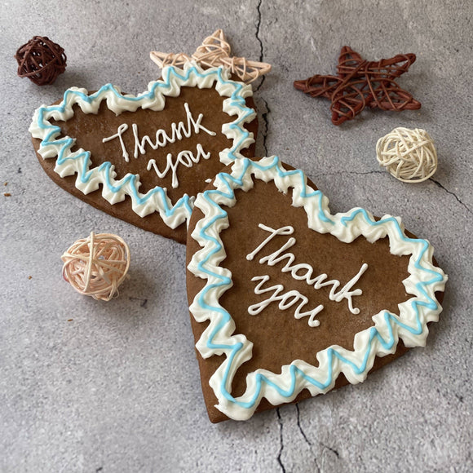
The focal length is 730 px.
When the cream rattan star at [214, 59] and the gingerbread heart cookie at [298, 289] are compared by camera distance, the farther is the cream rattan star.
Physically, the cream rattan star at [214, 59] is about 7.3 centimetres in length.
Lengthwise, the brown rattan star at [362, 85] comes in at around 6.6 centimetres.
